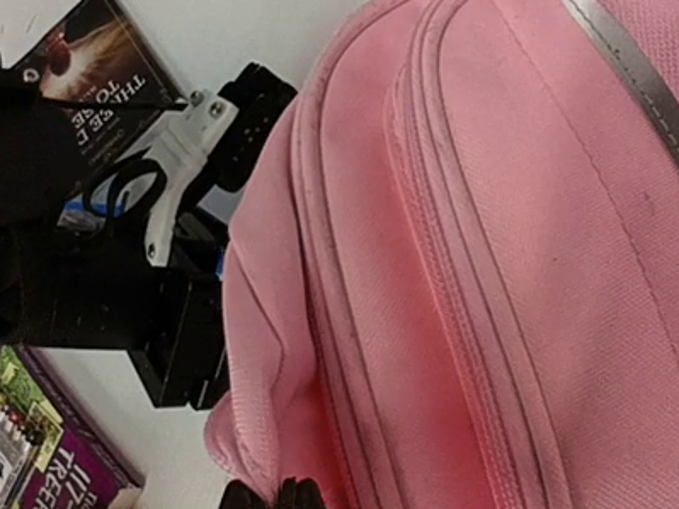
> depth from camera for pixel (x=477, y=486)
Roughly 139 mm.
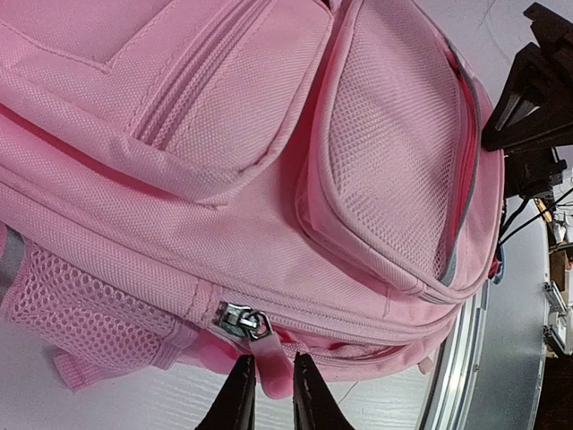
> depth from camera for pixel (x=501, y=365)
Roughly 367 mm.
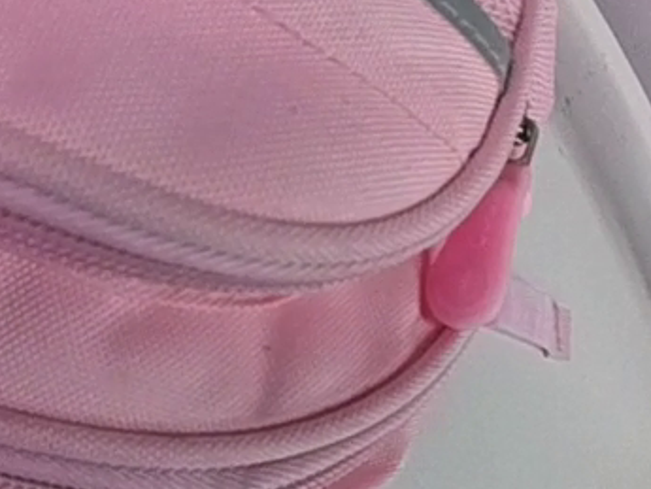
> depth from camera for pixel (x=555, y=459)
Roughly 286 mm.
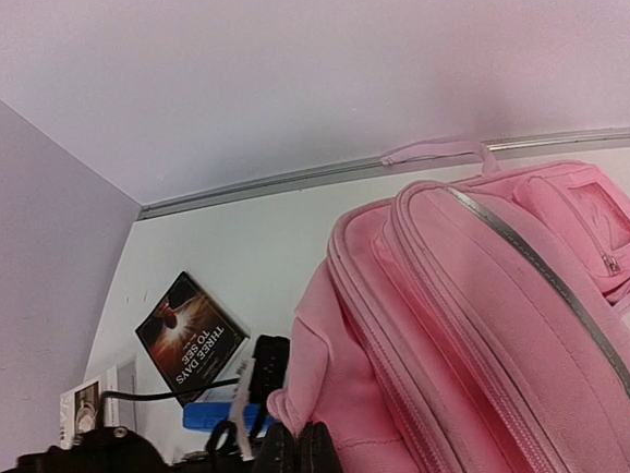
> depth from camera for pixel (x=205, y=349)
Roughly 532 mm.
